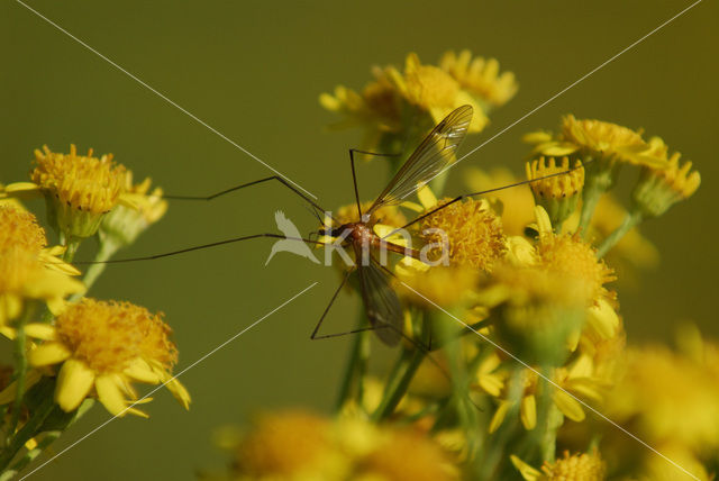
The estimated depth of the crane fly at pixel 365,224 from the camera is 144 millimetres.
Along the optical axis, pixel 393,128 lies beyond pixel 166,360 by 36 millimetres.
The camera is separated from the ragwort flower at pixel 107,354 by 113 millimetres.
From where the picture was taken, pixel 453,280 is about 121 millimetres away.
